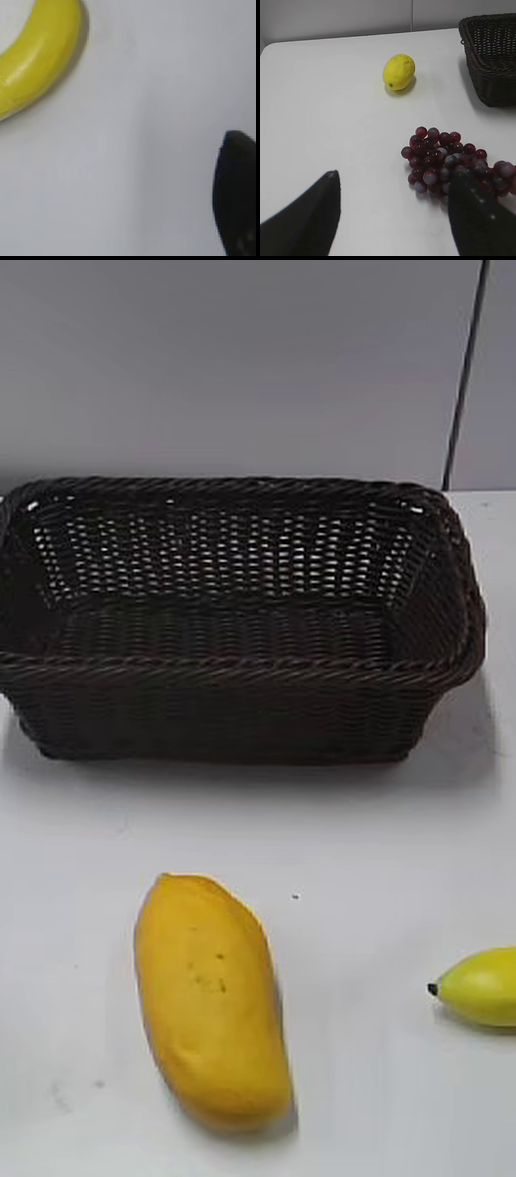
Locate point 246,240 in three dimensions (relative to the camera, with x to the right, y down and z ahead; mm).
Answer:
(25, 23, 108)

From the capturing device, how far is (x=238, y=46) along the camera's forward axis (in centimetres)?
30.0

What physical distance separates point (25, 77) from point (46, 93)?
0.112 ft

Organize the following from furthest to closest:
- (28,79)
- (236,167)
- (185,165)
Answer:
(185,165) > (28,79) > (236,167)

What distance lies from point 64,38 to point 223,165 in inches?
6.98

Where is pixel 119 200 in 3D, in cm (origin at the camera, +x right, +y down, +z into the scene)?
(-0.6, 4.5, 31.5)

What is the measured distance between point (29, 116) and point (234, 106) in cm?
12.9

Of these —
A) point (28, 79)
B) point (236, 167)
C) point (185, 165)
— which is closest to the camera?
point (236, 167)

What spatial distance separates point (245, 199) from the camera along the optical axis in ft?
0.35

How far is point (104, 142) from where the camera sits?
1.014 feet

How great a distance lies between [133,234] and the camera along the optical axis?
12.56 inches

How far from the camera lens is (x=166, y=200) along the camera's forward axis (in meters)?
0.32

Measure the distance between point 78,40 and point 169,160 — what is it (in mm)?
95

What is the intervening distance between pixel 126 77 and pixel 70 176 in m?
0.07

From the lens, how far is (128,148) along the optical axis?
310 millimetres

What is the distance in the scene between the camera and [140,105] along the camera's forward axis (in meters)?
0.30

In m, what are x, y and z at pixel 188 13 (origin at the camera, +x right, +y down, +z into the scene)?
(0.037, -0.071, 0.296)

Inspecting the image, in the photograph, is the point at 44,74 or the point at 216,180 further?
the point at 44,74

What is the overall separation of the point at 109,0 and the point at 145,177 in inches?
4.47

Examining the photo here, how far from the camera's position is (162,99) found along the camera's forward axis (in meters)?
0.30

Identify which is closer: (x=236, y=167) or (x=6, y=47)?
(x=236, y=167)

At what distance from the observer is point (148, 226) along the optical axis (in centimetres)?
31.8
